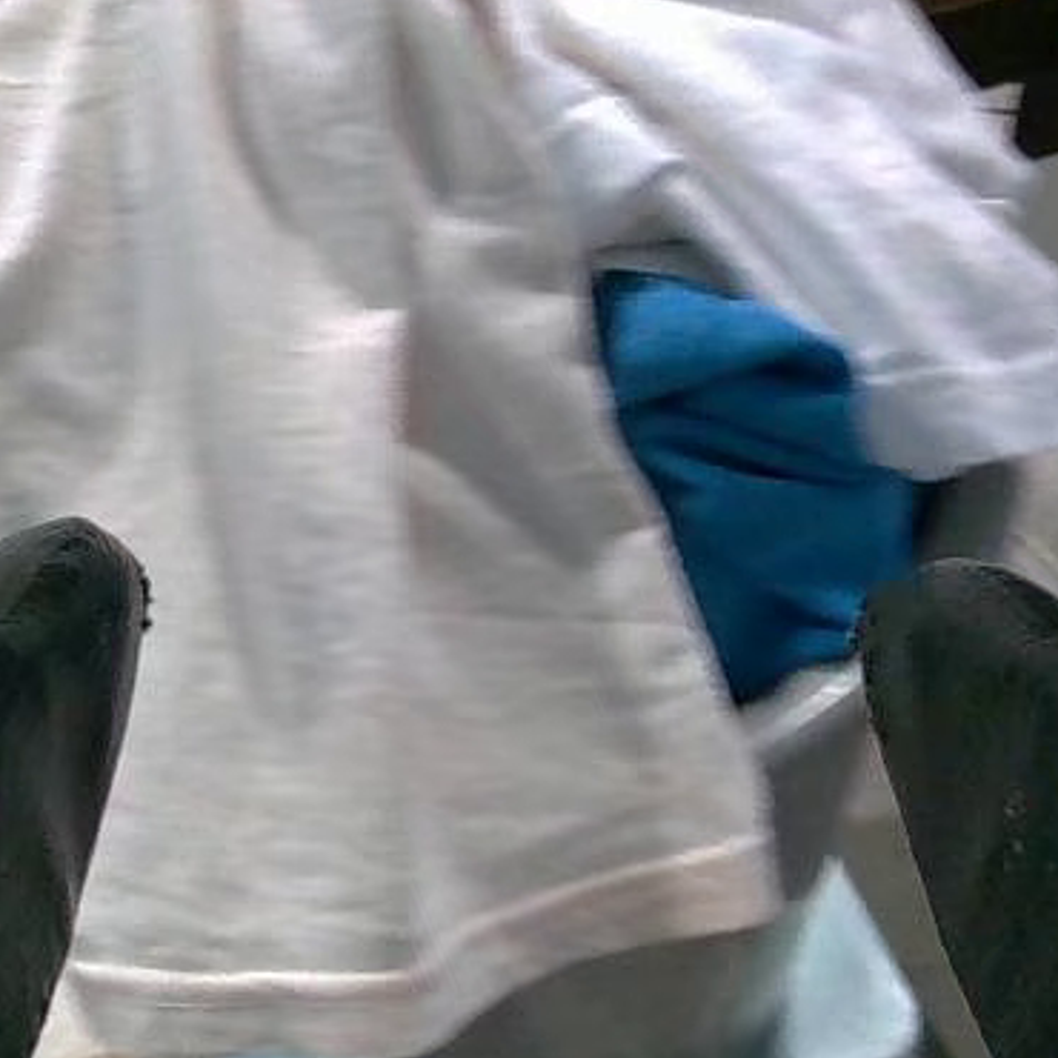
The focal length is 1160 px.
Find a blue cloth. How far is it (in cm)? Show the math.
Pixel: (736, 401)
Edge pixels: (658, 495), (854, 413)
Span in pixels = sqrt((854 - 658)^2 + (495 - 413)^2) = 212 px
Physical span ≈ 3.7 cm
Distance = focal length * physical span / span in pixels = 1160 * 3.7 / 212 = 20.2 cm
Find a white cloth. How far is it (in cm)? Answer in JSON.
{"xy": [233, 301], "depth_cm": 21.0}
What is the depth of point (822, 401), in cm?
20.5
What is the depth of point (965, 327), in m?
0.211
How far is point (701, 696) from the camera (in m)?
0.213
